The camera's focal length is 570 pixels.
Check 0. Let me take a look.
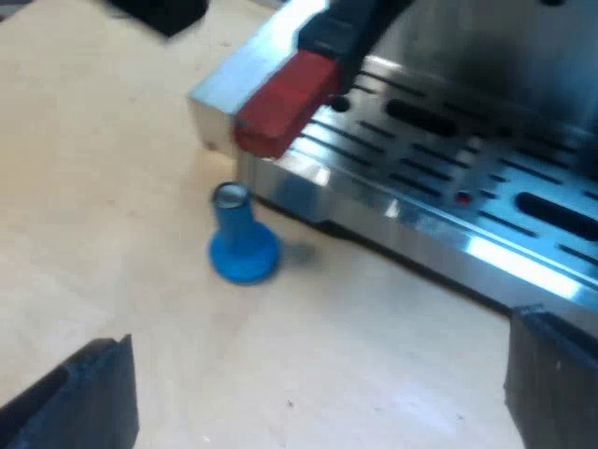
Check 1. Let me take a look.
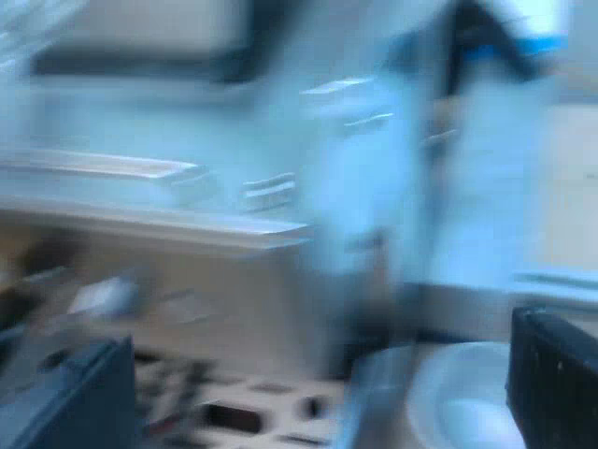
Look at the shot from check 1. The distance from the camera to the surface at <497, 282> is 42.3 centimetres.
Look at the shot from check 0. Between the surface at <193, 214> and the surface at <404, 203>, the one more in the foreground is the surface at <404, 203>.
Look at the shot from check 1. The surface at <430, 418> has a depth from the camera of 37.4 centimetres.
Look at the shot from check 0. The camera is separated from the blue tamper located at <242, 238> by 36.8 centimetres.
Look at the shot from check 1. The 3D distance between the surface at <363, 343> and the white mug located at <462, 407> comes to 8.4 centimetres.
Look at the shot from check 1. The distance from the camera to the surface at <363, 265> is 38.1 centimetres.
